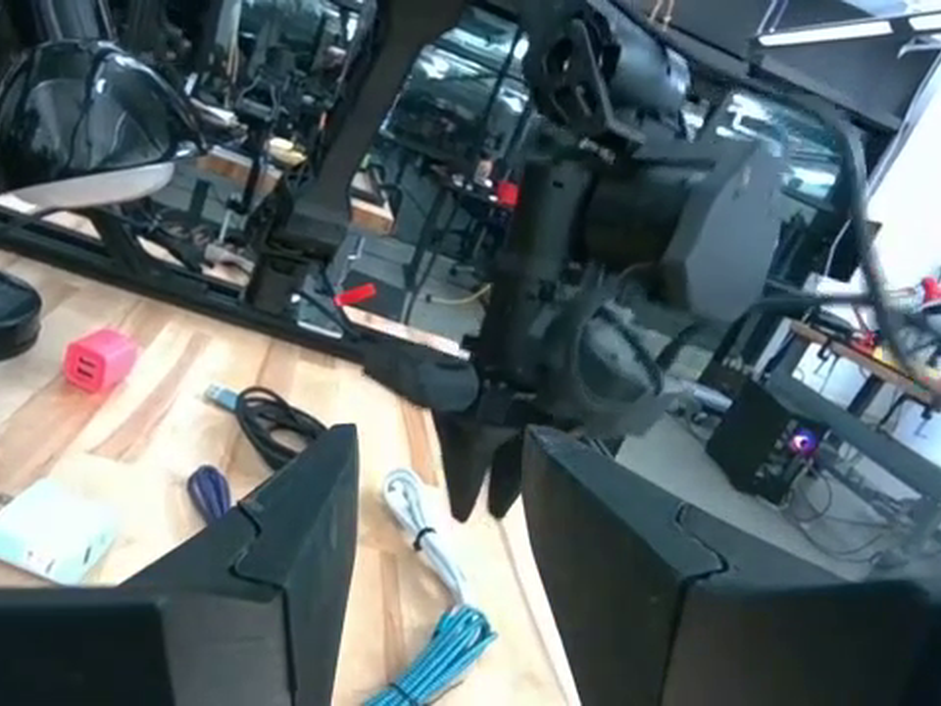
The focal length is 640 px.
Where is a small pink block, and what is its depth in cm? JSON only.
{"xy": [102, 353], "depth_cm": 44.8}
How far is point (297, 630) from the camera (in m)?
0.065
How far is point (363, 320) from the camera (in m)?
0.767
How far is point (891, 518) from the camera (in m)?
2.869
